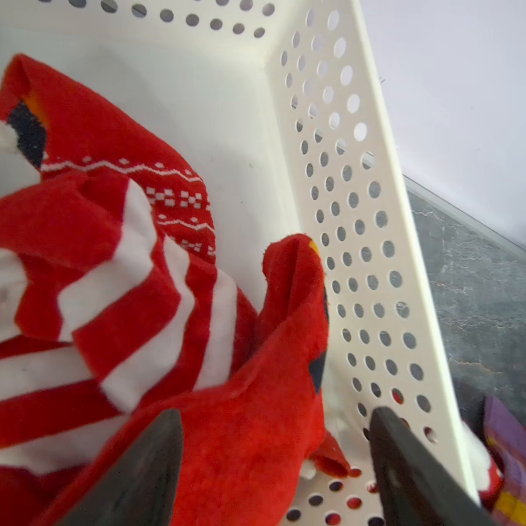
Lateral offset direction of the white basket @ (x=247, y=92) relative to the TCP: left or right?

Left for the white basket @ (x=247, y=92).

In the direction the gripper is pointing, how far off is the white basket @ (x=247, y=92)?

16.9 centimetres or so.

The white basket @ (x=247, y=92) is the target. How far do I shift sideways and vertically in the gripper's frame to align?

Move the gripper 1.6 centimetres to the left and 9.2 centimetres up.

